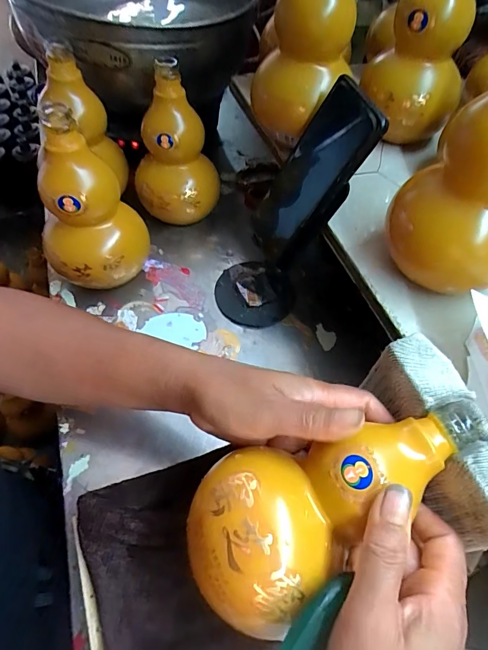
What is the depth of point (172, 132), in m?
0.417
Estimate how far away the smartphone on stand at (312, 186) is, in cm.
38.1
